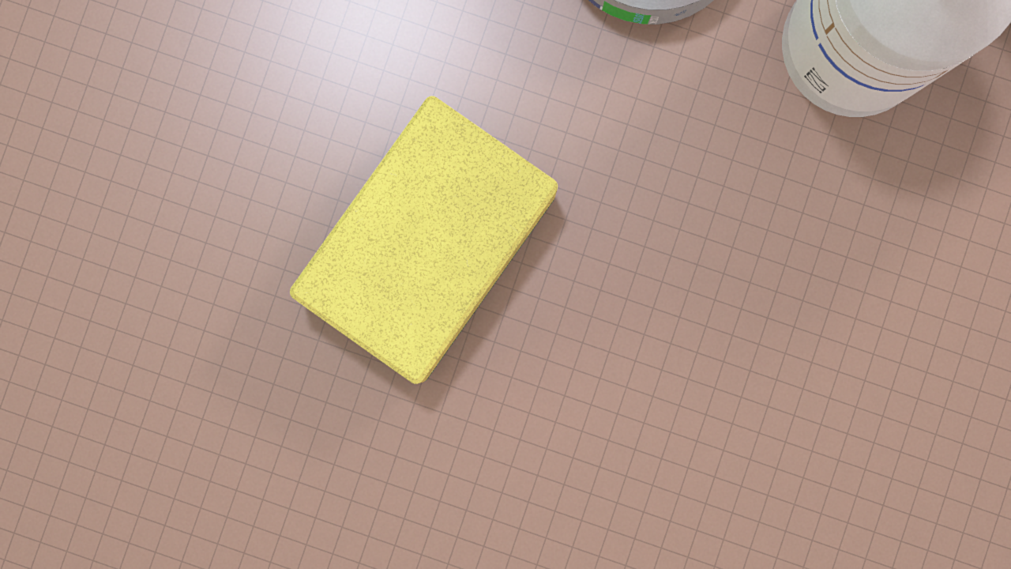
### Work out how far point (450,118) is from the camera's viewpoint.
~598 mm

### Quick sanity check: point (373,2) more than 1000 mm out from the camera?
No

### What's the depth of the sponge at pixel (425,240) in this frame?
~595 mm

